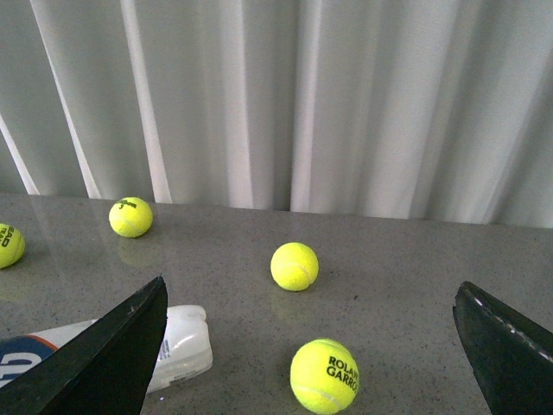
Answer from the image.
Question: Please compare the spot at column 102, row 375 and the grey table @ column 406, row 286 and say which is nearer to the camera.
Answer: The nearer one is the spot at column 102, row 375.

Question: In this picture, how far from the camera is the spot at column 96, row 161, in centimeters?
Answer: Maybe 67.3 centimetres.

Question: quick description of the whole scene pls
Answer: Four yellow tennis balls are spread over a dark grey, slightly shiny surface, with a white container lying on its side at the left. A pale pleated curtain fills the background. Two black gripper fingers reach in from the lower left and right.

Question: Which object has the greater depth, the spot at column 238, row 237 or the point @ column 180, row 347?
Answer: The spot at column 238, row 237 is the more distant one.

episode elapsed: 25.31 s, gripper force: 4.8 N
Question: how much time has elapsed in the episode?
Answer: 25.31 s

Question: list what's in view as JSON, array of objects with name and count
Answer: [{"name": "tennis ball", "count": 4}, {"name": "white container with blue and orange marking", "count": 1}, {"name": "curtain", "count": 1}, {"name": "grey table surface", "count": 1}, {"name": "black gripper finger", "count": 2}]

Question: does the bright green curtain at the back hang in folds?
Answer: It hangs in folds, but it's pale grey, not bright green.

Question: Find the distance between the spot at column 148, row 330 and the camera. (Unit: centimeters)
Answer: The camera is 8.6 centimetres from the spot at column 148, row 330.

